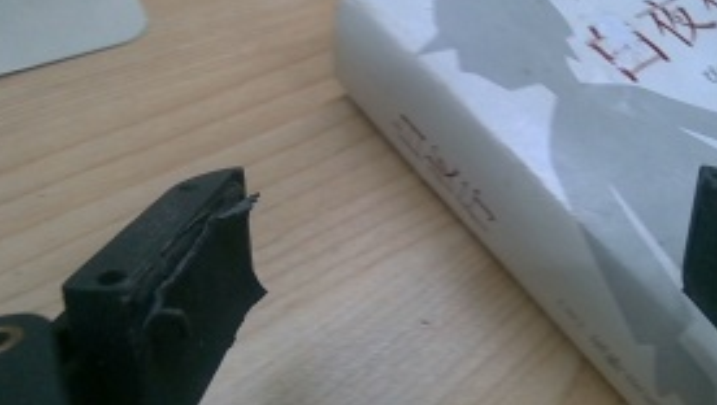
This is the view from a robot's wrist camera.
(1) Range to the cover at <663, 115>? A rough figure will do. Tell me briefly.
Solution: About 128 millimetres from the camera.
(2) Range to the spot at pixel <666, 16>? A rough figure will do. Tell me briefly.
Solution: About 146 millimetres from the camera.
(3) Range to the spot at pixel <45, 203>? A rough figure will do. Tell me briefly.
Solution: About 161 millimetres from the camera.
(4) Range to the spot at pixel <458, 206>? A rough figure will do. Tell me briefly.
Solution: About 148 millimetres from the camera.
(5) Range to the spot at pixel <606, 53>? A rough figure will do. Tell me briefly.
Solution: About 139 millimetres from the camera.
